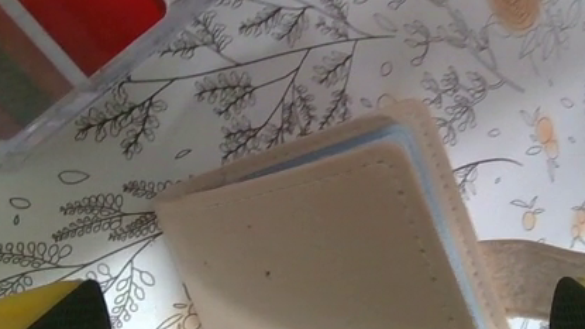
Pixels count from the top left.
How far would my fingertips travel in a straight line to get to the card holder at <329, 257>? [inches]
0.5
